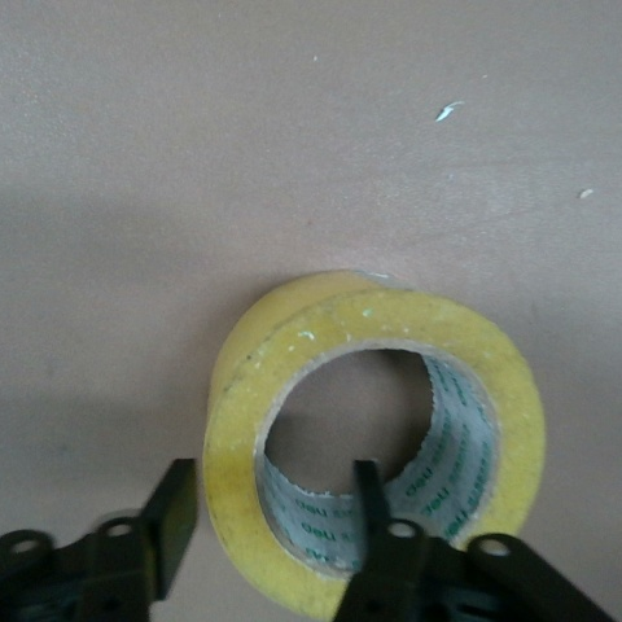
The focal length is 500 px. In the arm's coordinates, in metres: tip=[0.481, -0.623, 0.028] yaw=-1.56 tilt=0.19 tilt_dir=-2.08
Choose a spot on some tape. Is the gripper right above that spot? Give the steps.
Tape: pixel (469, 485)
Spot straight below the gripper: (273, 506)
Gap right in the picture ≈ 0.067 m
Gap up in the picture ≈ 0.001 m
Picture right, in the arm's axes = (cos(yaw), sin(yaw)) = (cos(-1.56), sin(-1.56)) = (0.011, -1.000)
Picture up, in the arm's axes = (-sin(yaw), cos(yaw)) = (1.000, 0.011)
Move = gap right × picture right + gap up × picture up = 0.067 × (0.011, -1.000) + 0.001 × (1.000, 0.011) = (0.002, -0.067) m
Target = tip + move = (0.481, -0.623) + (0.002, -0.067) = (0.483, -0.690) m
Length of the move = √(0.002² + (-0.067)²) = 0.067 m
Lined up (within 0.02 m)? 0.067 ≥ 0.02, so no
